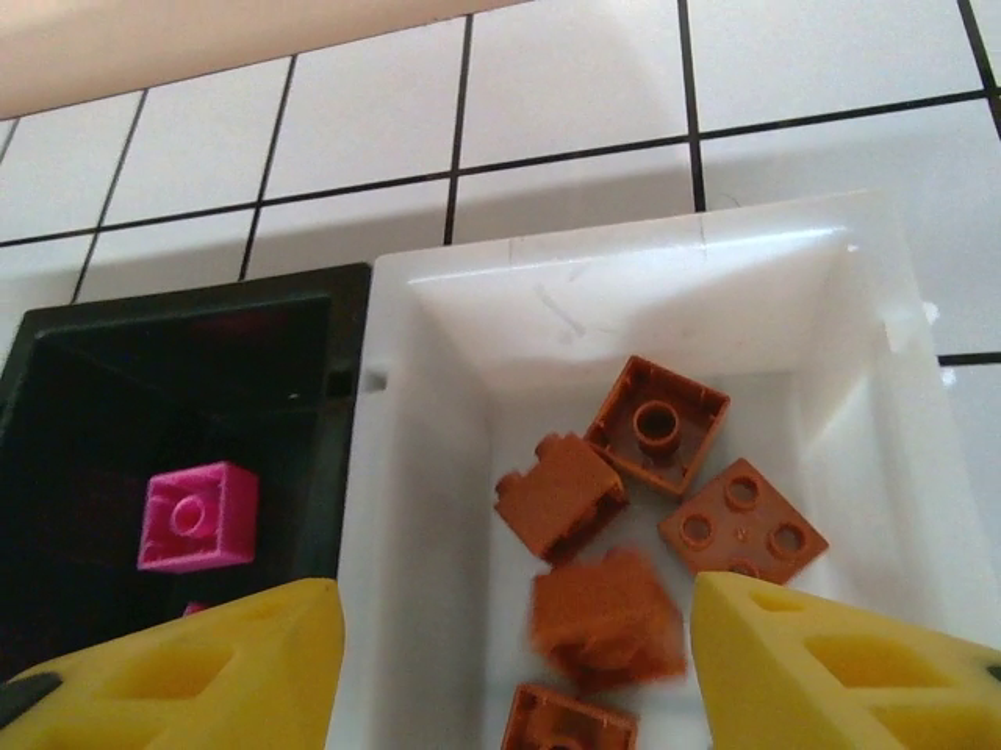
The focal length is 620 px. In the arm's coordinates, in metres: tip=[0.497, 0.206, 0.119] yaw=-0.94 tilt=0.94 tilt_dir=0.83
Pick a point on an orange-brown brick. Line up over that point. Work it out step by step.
Orange-brown brick: at (606, 621)
Where the gripper would land: (587, 634)
Error right in the image ~ 0.005 m
Error up in the image ~ 0.002 m
Image right, in the arm's axes = (cos(yaw), sin(yaw)) = (cos(-0.94), sin(-0.94)) = (0.590, -0.808)
Image up, in the arm's axes = (-sin(yaw), cos(yaw)) = (0.808, 0.590)
Move = error right * image right + error up * image up = 0.005 * (0.590, -0.808) + 0.002 * (0.808, 0.590) = (0.005, -0.003) m
Target = tip + move = (0.497, 0.206) + (0.005, -0.003) = (0.502, 0.203) m
Length of the move = sqrt(0.005**2 + (-0.003)**2) = 0.006 m
Lined up before the move (within 0.02 m)? 0.006 < 0.02, so yes
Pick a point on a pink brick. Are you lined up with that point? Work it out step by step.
Pink brick: at (199, 522)
Where the gripper would land: (587, 634)
Error right in the image ~ -0.130 m
Error up in the image ~ 0.038 m
Image right, in the arm's axes = (cos(yaw), sin(yaw)) = (cos(-0.94), sin(-0.94)) = (0.590, -0.808)
Image up, in the arm's axes = (-sin(yaw), cos(yaw)) = (0.808, 0.590)
Move = error right * image right + error up * image up = -0.130 * (0.590, -0.808) + 0.038 * (0.808, 0.590) = (-0.046, 0.127) m
Target = tip + move = (0.497, 0.206) + (-0.046, 0.127) = (0.451, 0.333) m
Length of the move = sqrt((-0.046)**2 + 0.127**2) = 0.135 m
Lined up (within 0.02 m)? 0.135 >= 0.02, so no
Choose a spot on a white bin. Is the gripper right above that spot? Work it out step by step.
White bin: at (787, 305)
Where the gripper would land: (587, 634)
Error right in the image ~ 0.059 m
Error up in the image ~ 0.074 m
Image right, in the arm's axes = (cos(yaw), sin(yaw)) = (cos(-0.94), sin(-0.94)) = (0.590, -0.808)
Image up, in the arm's axes = (-sin(yaw), cos(yaw)) = (0.808, 0.590)
Move = error right * image right + error up * image up = 0.059 * (0.590, -0.808) + 0.074 * (0.808, 0.590) = (0.095, -0.004) m
Target = tip + move = (0.497, 0.206) + (0.095, -0.004) = (0.592, 0.202) m
Length of the move = sqrt(0.095**2 + (-0.004)**2) = 0.095 m
Lined up (within 0.02 m)? 0.095 >= 0.02, so no
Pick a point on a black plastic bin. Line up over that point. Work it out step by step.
Black plastic bin: at (122, 391)
Where the gripper would land: (587, 634)
Error right in the image ~ -0.151 m
Error up in the image ~ 0.079 m
Image right, in the arm's axes = (cos(yaw), sin(yaw)) = (cos(-0.94), sin(-0.94)) = (0.590, -0.808)
Image up, in the arm's axes = (-sin(yaw), cos(yaw)) = (0.808, 0.590)
Move = error right * image right + error up * image up = -0.151 * (0.590, -0.808) + 0.079 * (0.808, 0.590) = (-0.025, 0.169) m
Target = tip + move = (0.497, 0.206) + (-0.025, 0.169) = (0.472, 0.375) m
Length of the move = sqrt((-0.025)**2 + 0.169**2) = 0.171 m
Lined up before the move (within 0.02 m)? 0.171 >= 0.02, so no
